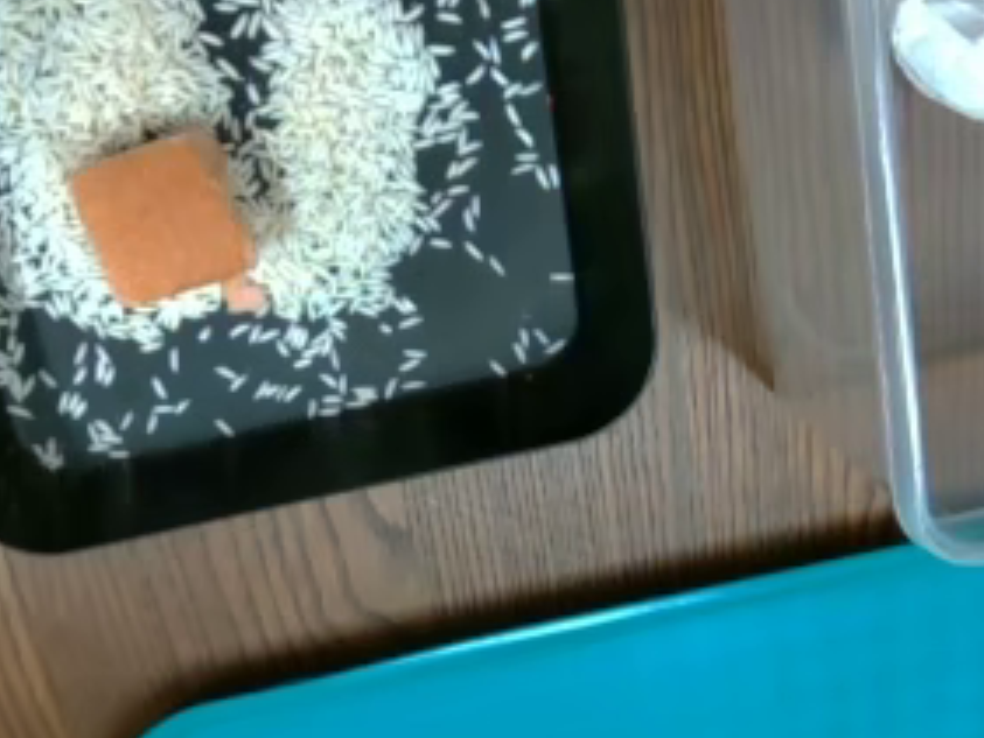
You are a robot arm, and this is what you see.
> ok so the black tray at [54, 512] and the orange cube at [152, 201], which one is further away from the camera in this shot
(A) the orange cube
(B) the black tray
B
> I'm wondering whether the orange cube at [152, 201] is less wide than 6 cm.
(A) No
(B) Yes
B
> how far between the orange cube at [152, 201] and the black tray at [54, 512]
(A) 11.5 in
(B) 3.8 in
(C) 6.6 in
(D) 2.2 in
B
